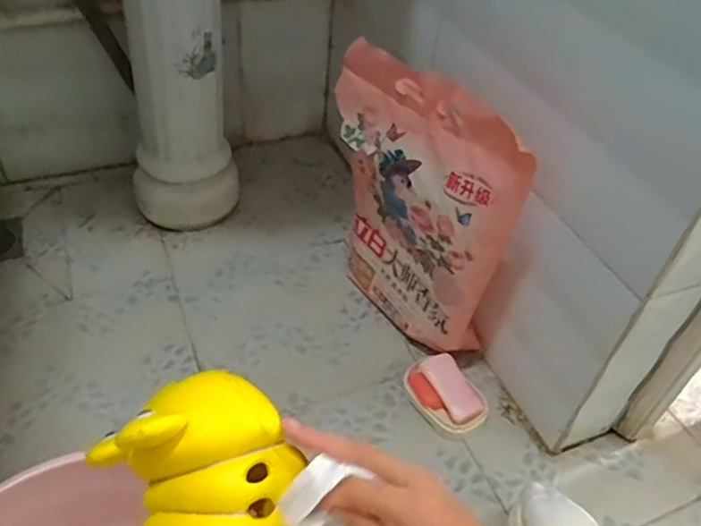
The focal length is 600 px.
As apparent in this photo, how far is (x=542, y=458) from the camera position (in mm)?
797

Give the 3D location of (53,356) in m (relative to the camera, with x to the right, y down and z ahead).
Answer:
(-0.425, 0.134, 0.859)

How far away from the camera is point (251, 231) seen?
3.657ft

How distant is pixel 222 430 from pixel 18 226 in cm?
88.7

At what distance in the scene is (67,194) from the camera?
113.4 cm

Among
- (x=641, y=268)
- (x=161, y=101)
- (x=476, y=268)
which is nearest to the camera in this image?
(x=641, y=268)

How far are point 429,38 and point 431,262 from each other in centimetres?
33.7

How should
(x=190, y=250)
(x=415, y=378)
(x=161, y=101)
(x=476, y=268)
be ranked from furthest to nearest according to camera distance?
(x=190, y=250)
(x=161, y=101)
(x=415, y=378)
(x=476, y=268)

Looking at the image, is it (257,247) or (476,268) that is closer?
(476,268)

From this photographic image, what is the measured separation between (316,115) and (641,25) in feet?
2.840

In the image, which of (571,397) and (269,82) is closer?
(571,397)

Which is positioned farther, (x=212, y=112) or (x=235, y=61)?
(x=235, y=61)

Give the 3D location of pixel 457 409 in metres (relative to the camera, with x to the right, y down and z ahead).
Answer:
(0.144, 0.197, 0.809)

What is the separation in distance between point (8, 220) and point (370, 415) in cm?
76.5

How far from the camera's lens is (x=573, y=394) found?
29.10 inches

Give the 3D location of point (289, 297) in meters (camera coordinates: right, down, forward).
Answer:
(-0.100, 0.056, 0.986)

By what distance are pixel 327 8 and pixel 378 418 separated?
2.578 feet

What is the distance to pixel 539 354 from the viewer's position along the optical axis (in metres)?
0.797

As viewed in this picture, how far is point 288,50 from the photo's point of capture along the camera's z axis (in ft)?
3.970

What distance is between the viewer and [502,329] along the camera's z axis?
86.9 cm

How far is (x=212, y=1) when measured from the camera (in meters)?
0.858

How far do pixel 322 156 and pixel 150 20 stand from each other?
53.9 cm

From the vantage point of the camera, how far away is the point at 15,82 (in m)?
1.034
